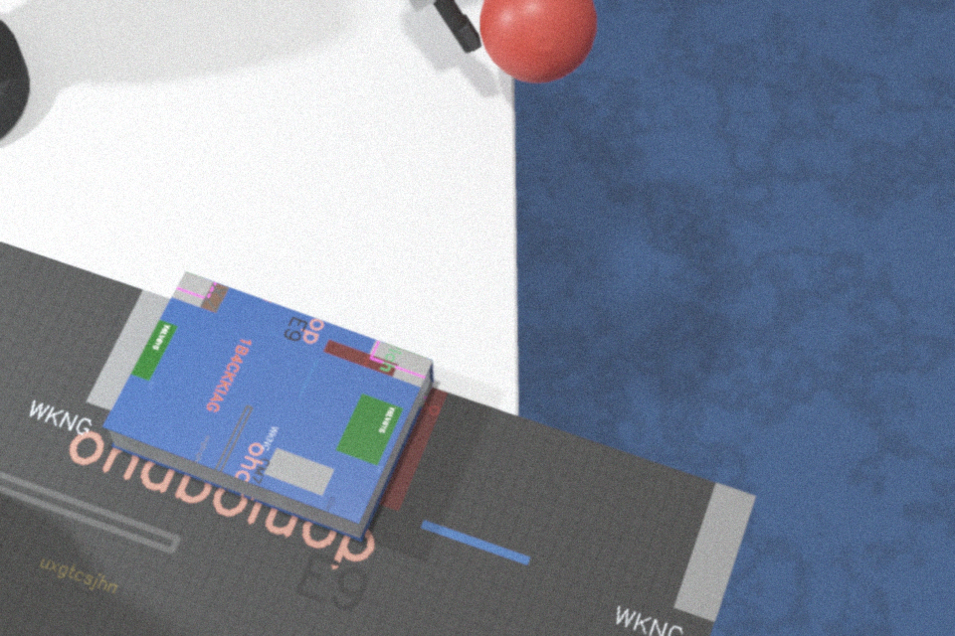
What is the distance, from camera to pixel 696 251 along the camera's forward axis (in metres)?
2.17

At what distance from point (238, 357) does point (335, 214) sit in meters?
0.14

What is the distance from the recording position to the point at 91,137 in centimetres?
131.5

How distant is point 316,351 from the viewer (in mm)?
1201

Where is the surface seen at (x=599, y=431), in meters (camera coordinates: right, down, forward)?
(0.133, 0.124, 2.066)

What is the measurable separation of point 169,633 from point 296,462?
0.423 ft

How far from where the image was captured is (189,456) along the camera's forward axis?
3.836 ft

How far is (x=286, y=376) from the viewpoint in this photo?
1.19m

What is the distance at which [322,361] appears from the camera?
3.931 ft

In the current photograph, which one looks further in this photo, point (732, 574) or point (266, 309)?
point (732, 574)

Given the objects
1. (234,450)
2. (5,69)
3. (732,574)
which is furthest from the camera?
(732,574)

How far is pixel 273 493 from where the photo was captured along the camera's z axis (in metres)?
1.17

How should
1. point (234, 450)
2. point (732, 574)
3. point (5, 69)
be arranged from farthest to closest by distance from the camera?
1. point (732, 574)
2. point (5, 69)
3. point (234, 450)

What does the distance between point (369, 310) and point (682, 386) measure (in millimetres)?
892

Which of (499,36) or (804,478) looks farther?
(804,478)

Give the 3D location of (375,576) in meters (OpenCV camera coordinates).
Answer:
(-0.063, 0.160, 1.168)

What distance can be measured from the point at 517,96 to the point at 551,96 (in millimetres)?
40

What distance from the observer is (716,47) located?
2294 mm

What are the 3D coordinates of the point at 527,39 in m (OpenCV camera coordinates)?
(0.032, -0.180, 1.218)

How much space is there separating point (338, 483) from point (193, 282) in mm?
171

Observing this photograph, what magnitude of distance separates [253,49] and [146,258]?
0.18 m

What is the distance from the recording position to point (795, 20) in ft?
7.58
